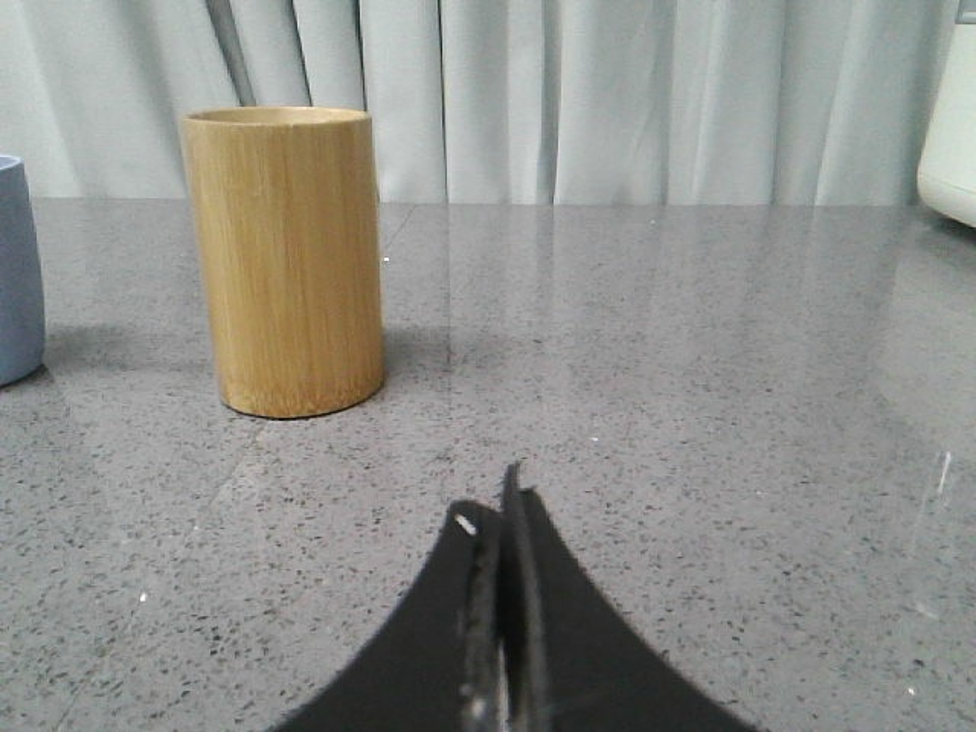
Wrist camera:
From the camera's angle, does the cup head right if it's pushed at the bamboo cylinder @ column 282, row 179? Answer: yes
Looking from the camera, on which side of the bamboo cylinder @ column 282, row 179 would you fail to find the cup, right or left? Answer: right
